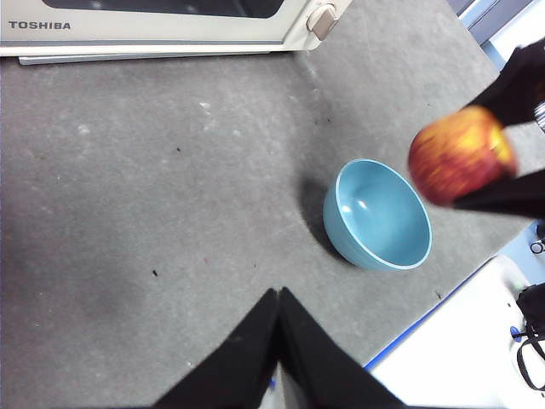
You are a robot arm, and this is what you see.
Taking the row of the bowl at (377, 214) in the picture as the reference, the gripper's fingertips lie below it.
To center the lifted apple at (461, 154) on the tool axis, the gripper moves 10.6cm to the right and 1.9cm up.
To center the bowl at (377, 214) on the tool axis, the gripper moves 11.3cm to the right and 9.6cm down.
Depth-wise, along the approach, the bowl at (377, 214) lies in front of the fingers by 31.1cm.
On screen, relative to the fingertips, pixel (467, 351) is lower.
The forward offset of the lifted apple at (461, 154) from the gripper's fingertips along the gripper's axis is 11.9cm.
